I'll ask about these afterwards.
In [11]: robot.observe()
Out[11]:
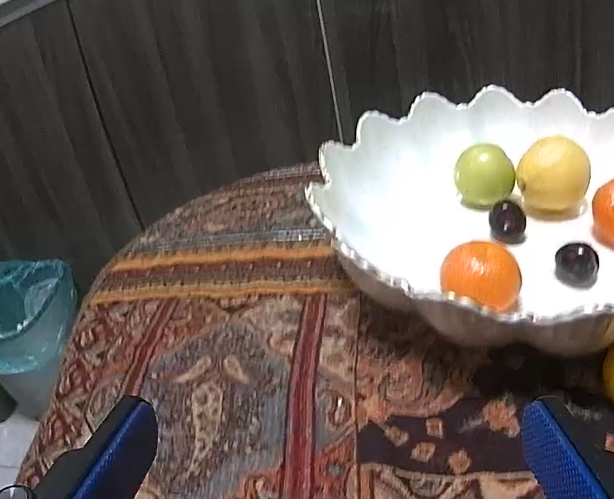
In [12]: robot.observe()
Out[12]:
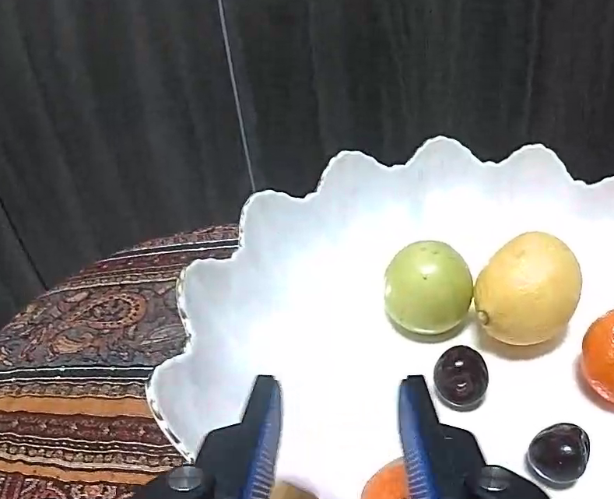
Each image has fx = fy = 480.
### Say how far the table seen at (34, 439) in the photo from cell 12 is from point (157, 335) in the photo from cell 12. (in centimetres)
10.1

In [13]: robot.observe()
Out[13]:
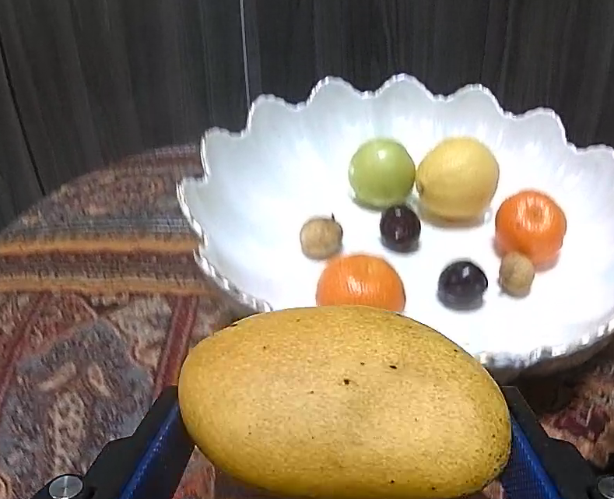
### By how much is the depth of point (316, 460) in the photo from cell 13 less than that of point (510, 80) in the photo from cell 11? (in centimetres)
64.6

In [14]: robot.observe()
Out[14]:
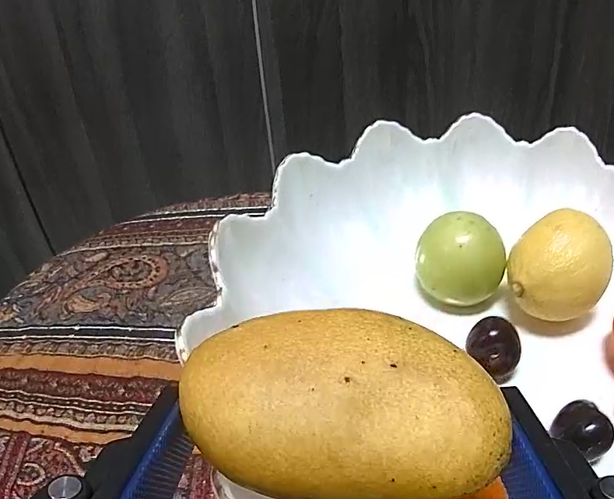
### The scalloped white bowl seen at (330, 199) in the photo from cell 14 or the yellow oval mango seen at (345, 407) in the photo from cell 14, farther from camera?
scalloped white bowl

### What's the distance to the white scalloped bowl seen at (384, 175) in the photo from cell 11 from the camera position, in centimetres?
36.4

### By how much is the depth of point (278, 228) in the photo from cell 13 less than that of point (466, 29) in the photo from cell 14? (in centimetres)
27.8

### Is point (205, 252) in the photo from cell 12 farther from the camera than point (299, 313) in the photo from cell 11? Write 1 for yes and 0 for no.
1

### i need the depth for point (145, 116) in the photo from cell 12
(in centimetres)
61.5

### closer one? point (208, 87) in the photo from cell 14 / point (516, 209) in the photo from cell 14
point (516, 209) in the photo from cell 14

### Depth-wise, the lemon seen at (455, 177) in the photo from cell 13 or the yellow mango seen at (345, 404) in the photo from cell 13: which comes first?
yellow mango

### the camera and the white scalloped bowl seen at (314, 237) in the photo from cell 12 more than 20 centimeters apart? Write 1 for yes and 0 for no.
1

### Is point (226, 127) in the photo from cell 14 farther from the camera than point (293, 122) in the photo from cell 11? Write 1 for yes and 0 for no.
0

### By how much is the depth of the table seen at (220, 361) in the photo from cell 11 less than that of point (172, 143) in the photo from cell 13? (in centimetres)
50.2

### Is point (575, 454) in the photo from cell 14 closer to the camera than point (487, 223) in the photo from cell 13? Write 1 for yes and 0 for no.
1

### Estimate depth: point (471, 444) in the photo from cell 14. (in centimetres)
8.7

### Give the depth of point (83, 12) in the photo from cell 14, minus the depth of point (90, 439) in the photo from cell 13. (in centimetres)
31.7

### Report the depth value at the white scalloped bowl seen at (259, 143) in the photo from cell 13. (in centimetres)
33.6

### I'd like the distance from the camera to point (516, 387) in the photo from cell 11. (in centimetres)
22.1

